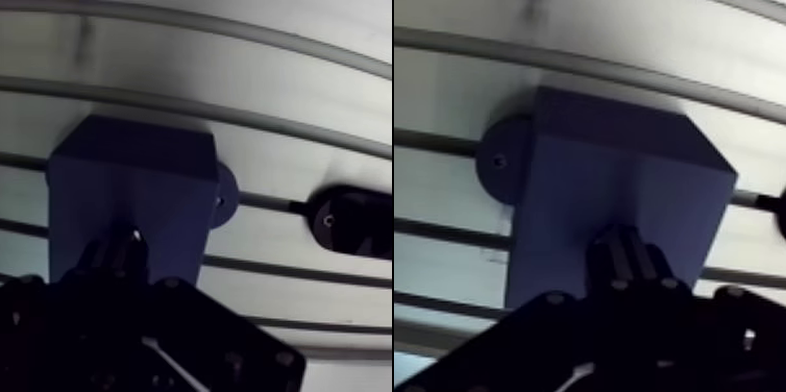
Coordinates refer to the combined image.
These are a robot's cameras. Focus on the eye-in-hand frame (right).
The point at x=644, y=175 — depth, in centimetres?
17.3 cm
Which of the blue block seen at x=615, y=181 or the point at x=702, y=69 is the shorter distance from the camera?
The blue block seen at x=615, y=181
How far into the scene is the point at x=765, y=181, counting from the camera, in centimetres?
25.9 cm
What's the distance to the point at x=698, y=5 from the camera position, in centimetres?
21.5 cm
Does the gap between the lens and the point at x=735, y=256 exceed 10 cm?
Yes
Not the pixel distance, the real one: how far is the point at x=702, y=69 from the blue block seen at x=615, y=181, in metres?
0.091 m
